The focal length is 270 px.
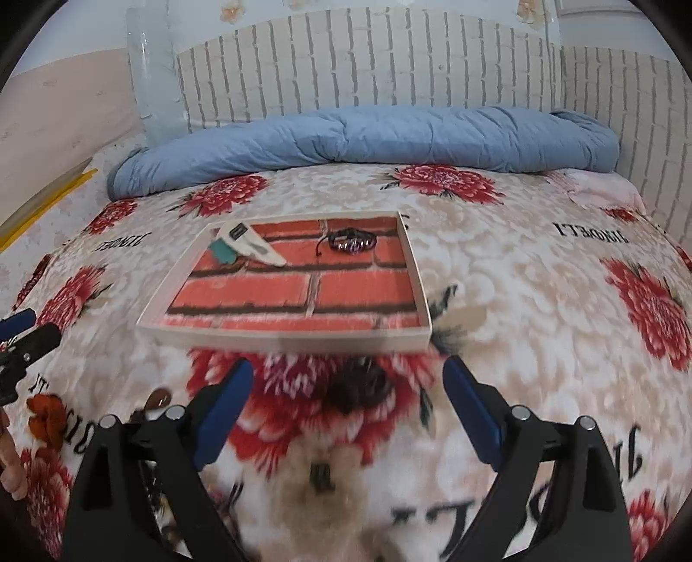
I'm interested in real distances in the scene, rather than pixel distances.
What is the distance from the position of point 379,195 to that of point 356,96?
2.404ft

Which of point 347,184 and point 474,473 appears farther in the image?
point 347,184

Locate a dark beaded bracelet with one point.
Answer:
(352, 242)

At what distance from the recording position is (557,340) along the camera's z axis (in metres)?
0.23

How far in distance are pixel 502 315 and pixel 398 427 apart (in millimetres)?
175

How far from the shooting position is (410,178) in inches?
24.16

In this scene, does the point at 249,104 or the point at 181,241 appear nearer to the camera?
the point at 181,241

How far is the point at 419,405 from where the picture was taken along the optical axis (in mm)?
211

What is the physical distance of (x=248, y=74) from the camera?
33.30 inches

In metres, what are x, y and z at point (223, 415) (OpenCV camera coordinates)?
(-0.044, 0.047, 0.079)

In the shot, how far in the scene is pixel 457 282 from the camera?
323 mm

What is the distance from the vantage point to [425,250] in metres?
0.38

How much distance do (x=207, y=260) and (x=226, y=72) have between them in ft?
3.48

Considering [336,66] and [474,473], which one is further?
[336,66]

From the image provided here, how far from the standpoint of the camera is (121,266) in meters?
0.41

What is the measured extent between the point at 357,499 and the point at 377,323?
0.586ft

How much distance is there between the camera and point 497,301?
0.29 meters

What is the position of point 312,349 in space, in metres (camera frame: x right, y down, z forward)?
(-0.032, 0.062, 0.246)
